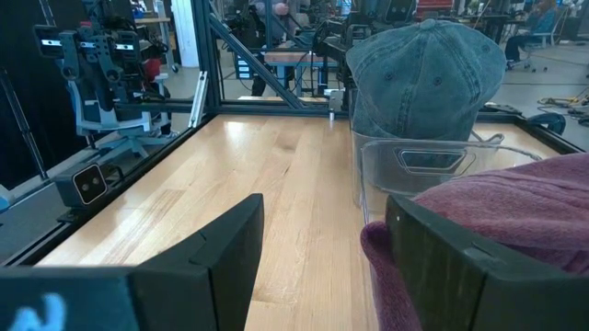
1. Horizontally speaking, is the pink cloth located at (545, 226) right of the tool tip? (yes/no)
yes
